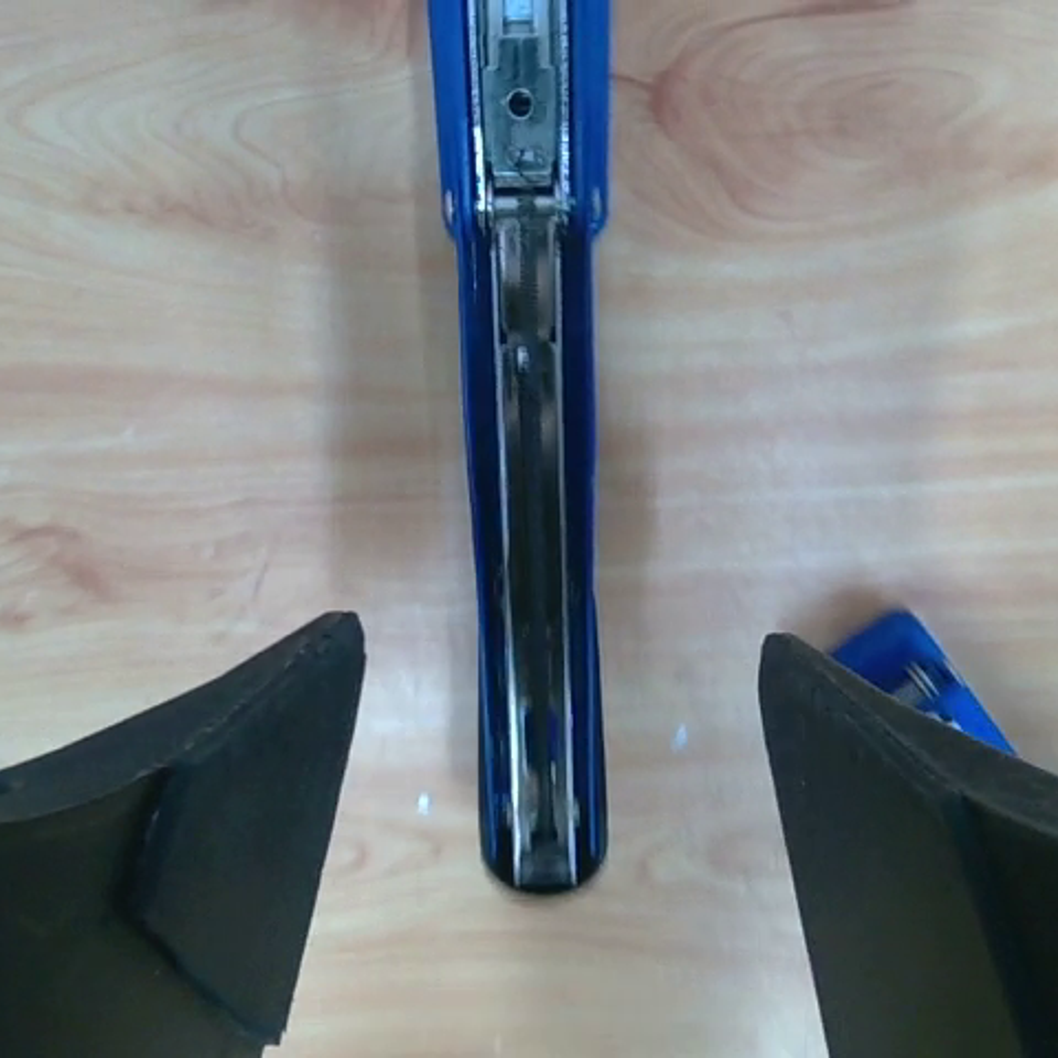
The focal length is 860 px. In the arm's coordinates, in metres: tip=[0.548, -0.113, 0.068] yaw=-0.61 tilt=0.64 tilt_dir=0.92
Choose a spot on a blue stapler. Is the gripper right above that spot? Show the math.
Blue stapler: at (519, 65)
Spot straight below the gripper: (554, 611)
Gap right in the picture ≈ -0.008 m
Gap up in the picture ≈ 0.096 m
Picture right, in the arm's axes = (cos(yaw), sin(yaw)) = (cos(-0.61), sin(-0.61)) = (0.820, -0.573)
Picture up, in the arm's axes = (-sin(yaw), cos(yaw)) = (0.573, 0.820)
Move = gap right × picture right + gap up × picture up = -0.008 × (0.820, -0.573) + 0.096 × (0.573, 0.820) = (0.048, 0.083) m
New position = tip + move = (0.548, -0.113) + (0.048, 0.083) = (0.596, -0.030) m
Length of the move = √(0.048² + 0.083²) = 0.096 m
Lined up (within 0.02 m)? 0.096 ≥ 0.02, so no
